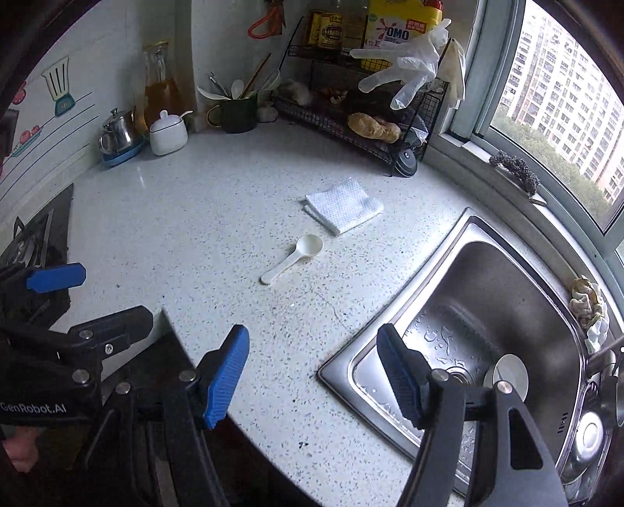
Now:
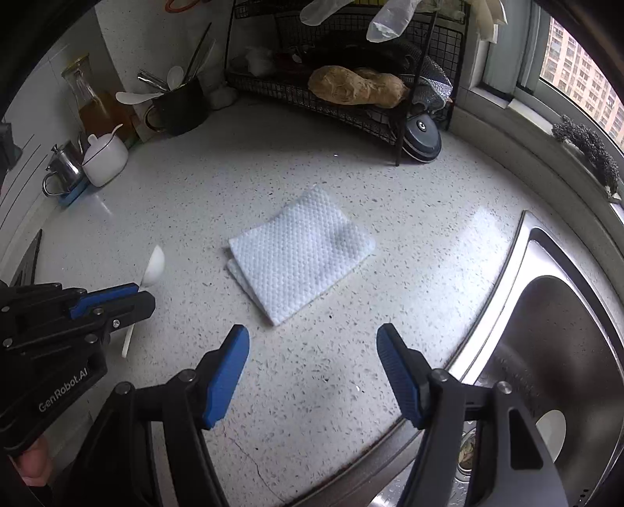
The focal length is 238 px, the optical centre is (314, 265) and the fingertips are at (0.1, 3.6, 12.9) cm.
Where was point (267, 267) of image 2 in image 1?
[330, 210]
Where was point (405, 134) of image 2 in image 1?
[397, 159]
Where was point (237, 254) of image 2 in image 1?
[312, 202]
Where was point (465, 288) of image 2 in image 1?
[429, 233]
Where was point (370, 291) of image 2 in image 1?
[382, 227]
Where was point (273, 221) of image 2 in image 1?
[329, 191]
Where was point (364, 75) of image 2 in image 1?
[379, 122]
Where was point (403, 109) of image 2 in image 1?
[398, 144]
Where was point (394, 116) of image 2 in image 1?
[392, 148]
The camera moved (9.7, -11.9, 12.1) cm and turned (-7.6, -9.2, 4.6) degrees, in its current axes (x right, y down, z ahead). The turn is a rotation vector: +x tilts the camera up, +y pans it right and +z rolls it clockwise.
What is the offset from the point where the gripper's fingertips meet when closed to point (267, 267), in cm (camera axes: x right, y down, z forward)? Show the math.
Match in image 1: (330, 210)
Lens distortion: small
Corrected for the turn = (330, 210) rotated by (7.6, 9.2, -4.6) degrees = (365, 171)
Parallax in x = 365 - 267 = 98 px
Pixels from centre = 365 - 314 = 51 px
Depth = (focal length * move right - pixels from centre * move ahead) / parallax = (238 * 9.7 - 51 * 12.1) / 98 = (2308.6 - 617.1) / 98 = 1691.5 / 98 = 17.3 cm
Right of the camera = (x - centre x) * depth / focal length = (267 - 314) * 17.3 / 238 = -3.4 cm
Down from the camera = (y - centre y) * depth / focal length = (267 - 265) * 17.3 / 238 = 0.1 cm
From the fingertips = (right, down, depth) - fingertips = (-3.4, 0.1, 17.3) - (0.1, 3.6, 12.9) = (-3.5, -3.5, 4.4) cm
Between the fingers? no
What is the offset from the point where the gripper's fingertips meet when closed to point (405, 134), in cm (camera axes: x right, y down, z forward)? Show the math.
Match in image 1: (397, 159)
Lens distortion: too large to triangulate
Depth by eye ≈ 20.5 cm
Right of the camera ≈ 9.4 cm
Down from the camera ≈ -13.5 cm
From the fingertips = (right, down, depth) - fingertips = (9.4, -13.5, 20.5) - (0.1, 3.6, 12.9) = (9.3, -17.1, 7.6) cm
Between the fingers? no
